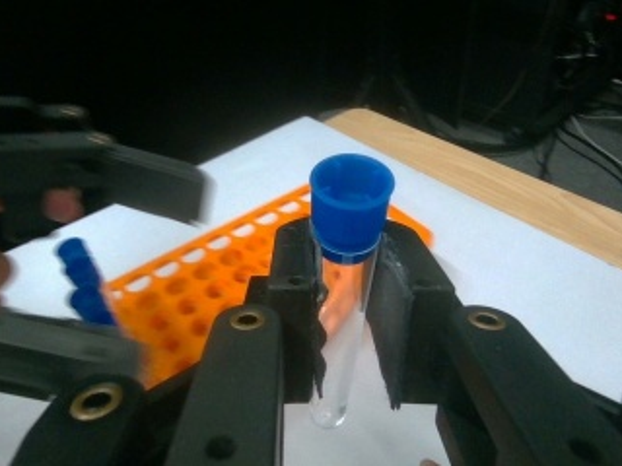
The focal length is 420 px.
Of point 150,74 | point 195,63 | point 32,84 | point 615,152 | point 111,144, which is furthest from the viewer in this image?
point 615,152

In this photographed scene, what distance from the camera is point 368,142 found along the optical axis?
1.835ft

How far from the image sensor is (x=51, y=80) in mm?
887

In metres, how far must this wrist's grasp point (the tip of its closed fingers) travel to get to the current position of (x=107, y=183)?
0.104

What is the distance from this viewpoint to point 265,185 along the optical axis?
1.552 feet

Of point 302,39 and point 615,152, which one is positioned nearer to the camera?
point 302,39

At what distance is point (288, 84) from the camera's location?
1410 mm

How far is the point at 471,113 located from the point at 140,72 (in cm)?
107.7

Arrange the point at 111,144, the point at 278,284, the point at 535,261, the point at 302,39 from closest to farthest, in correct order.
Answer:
the point at 278,284 → the point at 111,144 → the point at 535,261 → the point at 302,39

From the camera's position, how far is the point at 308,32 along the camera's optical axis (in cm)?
137.0

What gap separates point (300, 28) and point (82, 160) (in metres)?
1.341

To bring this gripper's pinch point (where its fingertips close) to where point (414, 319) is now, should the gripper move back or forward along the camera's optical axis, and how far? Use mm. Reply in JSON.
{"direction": "back", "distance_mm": 37}

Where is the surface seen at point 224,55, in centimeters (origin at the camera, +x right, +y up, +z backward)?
(-24.6, 50.6, -119.0)

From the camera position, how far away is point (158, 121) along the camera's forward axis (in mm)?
1116

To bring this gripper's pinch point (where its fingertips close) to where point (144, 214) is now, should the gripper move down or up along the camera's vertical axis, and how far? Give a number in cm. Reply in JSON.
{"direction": "up", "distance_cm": 2.6}

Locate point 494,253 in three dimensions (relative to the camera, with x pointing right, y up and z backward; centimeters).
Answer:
(15.6, -1.7, -36.3)

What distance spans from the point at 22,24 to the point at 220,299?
0.851 m

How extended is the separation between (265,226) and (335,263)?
26.7cm

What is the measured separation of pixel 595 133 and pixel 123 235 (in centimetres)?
180.1

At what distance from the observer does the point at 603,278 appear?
332 mm

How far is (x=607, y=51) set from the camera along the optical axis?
162.7cm

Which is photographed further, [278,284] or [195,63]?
[195,63]

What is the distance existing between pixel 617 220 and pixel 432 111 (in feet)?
3.905

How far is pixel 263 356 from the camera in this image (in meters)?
0.061

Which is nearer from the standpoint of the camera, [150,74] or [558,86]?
[150,74]

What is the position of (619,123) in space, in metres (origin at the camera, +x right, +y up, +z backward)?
(1.201, 0.429, -1.667)

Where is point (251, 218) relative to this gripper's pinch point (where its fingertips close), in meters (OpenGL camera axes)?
(-0.056, 0.018, -0.240)
